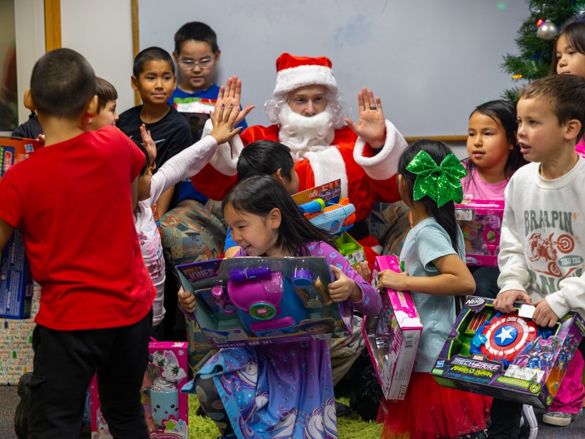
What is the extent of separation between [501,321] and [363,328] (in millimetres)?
571

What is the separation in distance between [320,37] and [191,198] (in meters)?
1.17

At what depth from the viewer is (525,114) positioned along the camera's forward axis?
6.80 ft

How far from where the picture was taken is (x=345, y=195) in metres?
3.31

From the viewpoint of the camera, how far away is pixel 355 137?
11.4 feet

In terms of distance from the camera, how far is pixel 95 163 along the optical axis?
1.80m

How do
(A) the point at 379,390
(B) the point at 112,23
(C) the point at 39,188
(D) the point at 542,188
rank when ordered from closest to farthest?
(C) the point at 39,188 → (D) the point at 542,188 → (A) the point at 379,390 → (B) the point at 112,23

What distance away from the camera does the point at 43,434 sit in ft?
5.94

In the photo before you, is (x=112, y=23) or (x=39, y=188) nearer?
(x=39, y=188)

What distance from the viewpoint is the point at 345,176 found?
10.8ft

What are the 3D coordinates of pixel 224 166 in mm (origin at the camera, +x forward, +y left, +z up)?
(3278, 320, 252)

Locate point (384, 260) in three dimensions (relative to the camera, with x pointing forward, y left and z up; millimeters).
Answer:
(2399, -320, -144)

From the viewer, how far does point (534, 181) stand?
2.13 meters

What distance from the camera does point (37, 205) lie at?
5.77 ft

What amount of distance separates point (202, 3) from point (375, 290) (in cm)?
231

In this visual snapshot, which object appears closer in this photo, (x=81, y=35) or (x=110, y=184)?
(x=110, y=184)

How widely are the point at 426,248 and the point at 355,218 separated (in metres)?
1.06

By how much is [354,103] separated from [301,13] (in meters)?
0.58

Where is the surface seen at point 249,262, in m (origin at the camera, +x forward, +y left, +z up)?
(2.00, 0.12, -0.13)

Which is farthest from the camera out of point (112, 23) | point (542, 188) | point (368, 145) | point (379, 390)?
point (112, 23)

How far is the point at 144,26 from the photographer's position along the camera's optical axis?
388cm

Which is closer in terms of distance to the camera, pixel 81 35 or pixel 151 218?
pixel 151 218

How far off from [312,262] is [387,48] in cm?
227
